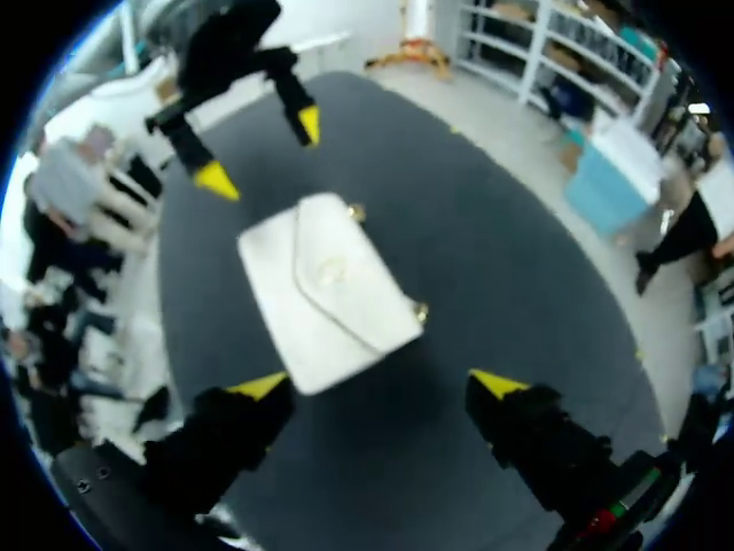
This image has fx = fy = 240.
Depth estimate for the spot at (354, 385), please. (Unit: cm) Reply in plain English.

Looking through the camera, the spot at (354, 385) is about 25.9 cm away.

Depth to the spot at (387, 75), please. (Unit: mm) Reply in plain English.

The distance from the camera to the spot at (387, 75) is 2116 mm.

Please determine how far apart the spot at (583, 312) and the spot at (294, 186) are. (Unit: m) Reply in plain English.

The direct distance between the spot at (583, 312) and the spot at (294, 186) works out to 0.509 m.

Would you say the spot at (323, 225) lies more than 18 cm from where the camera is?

yes

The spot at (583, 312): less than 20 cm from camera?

no

